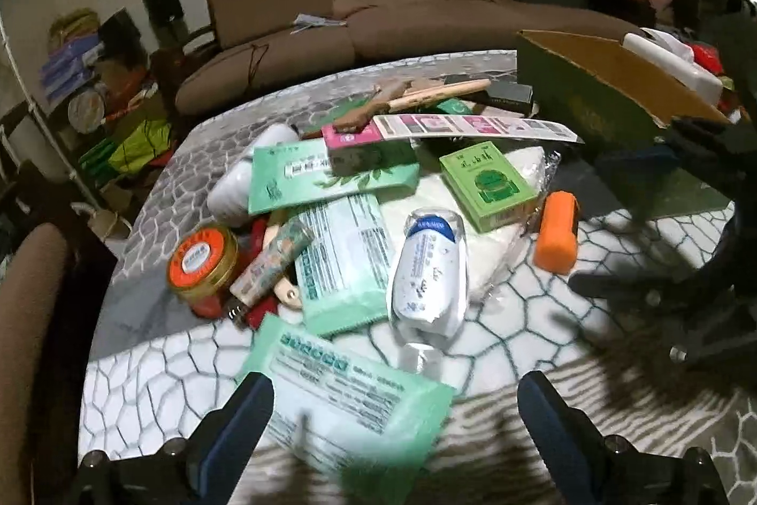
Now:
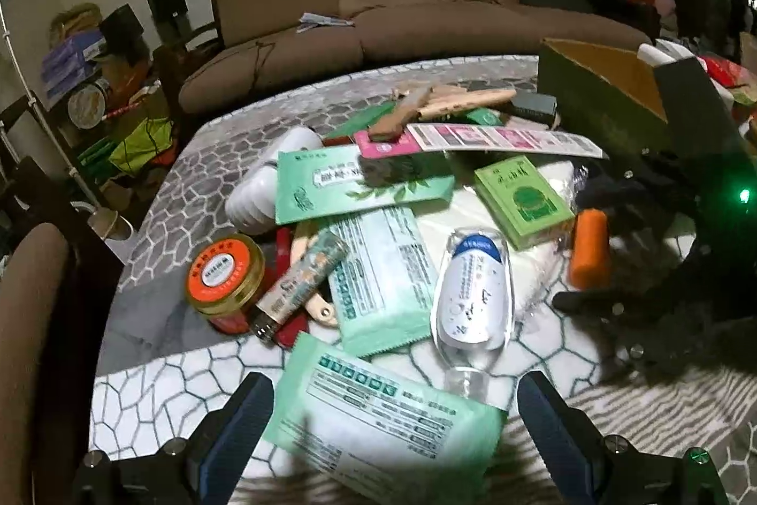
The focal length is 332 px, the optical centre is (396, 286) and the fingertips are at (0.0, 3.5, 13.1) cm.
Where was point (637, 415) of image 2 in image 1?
[606, 400]
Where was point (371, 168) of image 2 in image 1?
[339, 159]
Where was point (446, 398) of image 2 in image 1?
[398, 374]
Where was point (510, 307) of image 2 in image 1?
[463, 286]
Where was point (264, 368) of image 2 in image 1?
[236, 348]
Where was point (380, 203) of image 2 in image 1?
[344, 191]
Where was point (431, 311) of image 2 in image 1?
[387, 290]
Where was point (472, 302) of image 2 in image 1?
[423, 280]
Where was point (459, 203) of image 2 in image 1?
[424, 190]
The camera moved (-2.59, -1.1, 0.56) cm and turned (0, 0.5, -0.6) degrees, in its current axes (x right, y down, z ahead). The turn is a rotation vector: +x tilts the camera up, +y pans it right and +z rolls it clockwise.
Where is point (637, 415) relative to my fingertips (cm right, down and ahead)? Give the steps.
In image 1: (606, 400)
Lens distortion: too large to triangulate
Depth ≈ 14.3 cm
Right of the camera ≈ 13.9 cm
Down from the camera ≈ 7.5 cm
From the fingertips = (right, down, depth) - fingertips = (13.9, 7.5, 14.3) - (0.0, 3.5, 13.1) = (13.9, 4.0, 1.2) cm
If I closed now, would that point be between the fingertips? no
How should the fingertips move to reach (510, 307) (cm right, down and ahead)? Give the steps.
In image 1: (463, 286)
Lens distortion: too large to triangulate
Depth ≈ 16.7 cm
Right of the camera ≈ 6.0 cm
Down from the camera ≈ 1.1 cm
From the fingertips = (right, down, depth) - fingertips = (6.0, 1.1, 16.7) - (0.0, 3.5, 13.1) = (6.0, -2.4, 3.6) cm
If I closed now, would that point be between the fingertips? no
